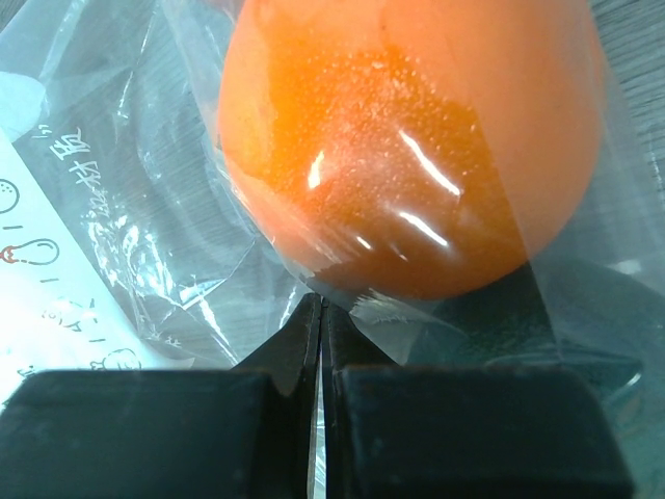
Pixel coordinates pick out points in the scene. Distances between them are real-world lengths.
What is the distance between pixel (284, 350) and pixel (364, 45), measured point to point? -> The actual distance between pixel (284, 350) and pixel (364, 45) is close to 6.6 centimetres.
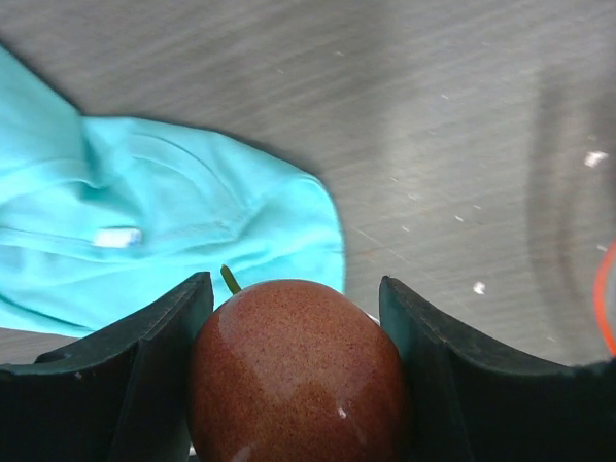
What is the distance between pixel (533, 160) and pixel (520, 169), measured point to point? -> The actual distance between pixel (533, 160) and pixel (520, 169) is close to 0.8 centimetres.
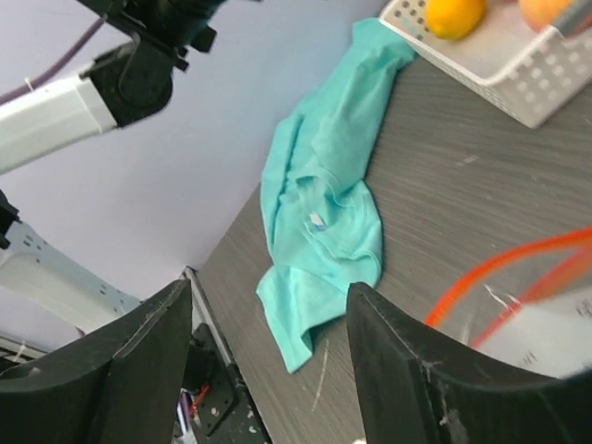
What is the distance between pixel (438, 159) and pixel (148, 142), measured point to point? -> The actual distance between pixel (438, 159) and pixel (148, 142) is close to 53.5 centimetres.
